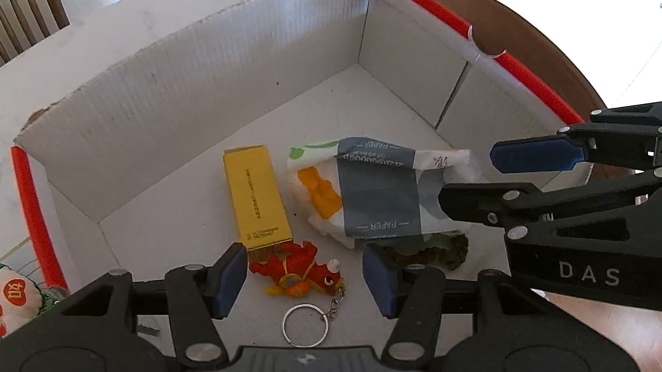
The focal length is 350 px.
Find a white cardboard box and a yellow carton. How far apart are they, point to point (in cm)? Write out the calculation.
White cardboard box: at (120, 174), depth ≈ 21.7 cm
Yellow carton: at (264, 227), depth ≈ 20.2 cm
Gap in the image plane ≈ 10.9 cm
Depth gap = 21.7 - 20.2 = 1.5 cm
Distance = sqrt(gap in the image plane^2 + depth gap^2) = sqrt(10.9^2 + 1.5^2) = 11.0 cm
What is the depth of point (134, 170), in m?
0.23
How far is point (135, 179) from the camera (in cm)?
23.1
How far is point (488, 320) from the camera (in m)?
0.07
